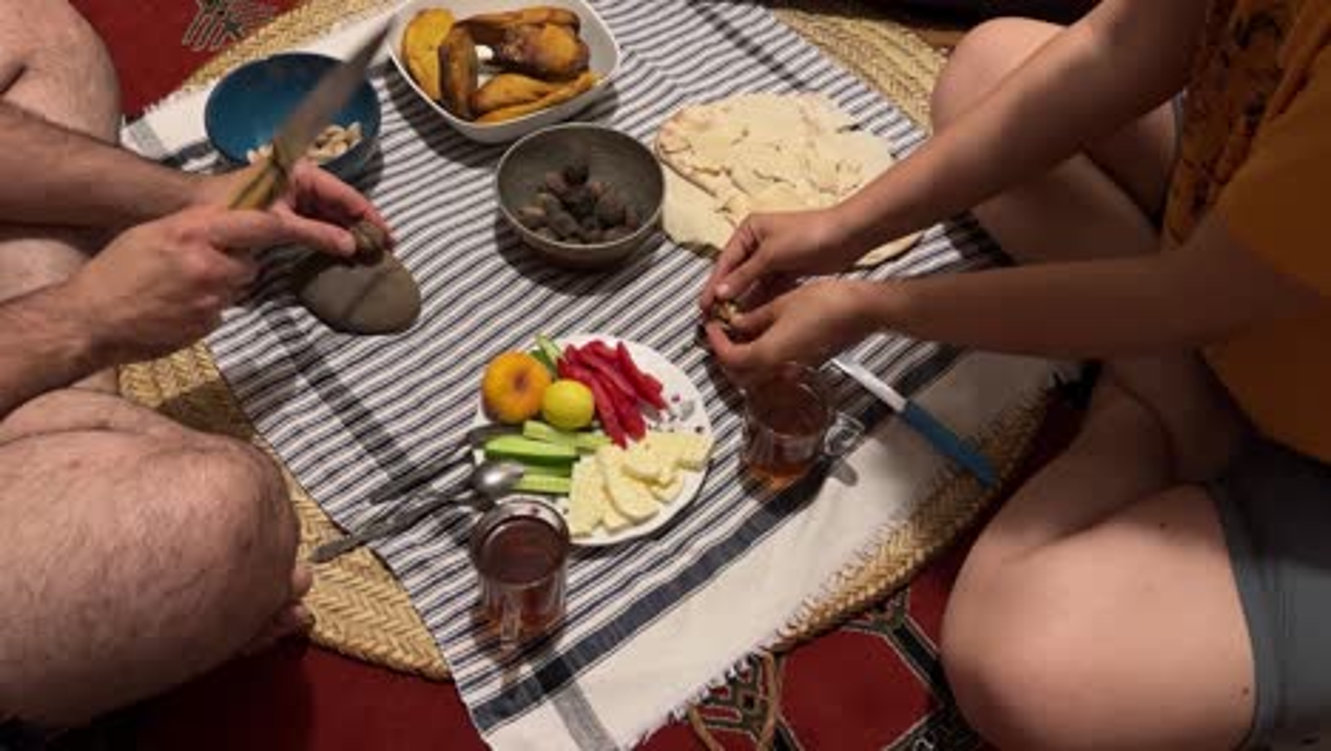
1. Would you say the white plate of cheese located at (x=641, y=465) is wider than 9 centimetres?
yes
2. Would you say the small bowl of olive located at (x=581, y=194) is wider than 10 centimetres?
yes
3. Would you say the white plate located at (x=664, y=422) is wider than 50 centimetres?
no
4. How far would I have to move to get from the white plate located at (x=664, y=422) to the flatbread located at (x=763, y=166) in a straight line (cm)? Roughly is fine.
34 centimetres or so.
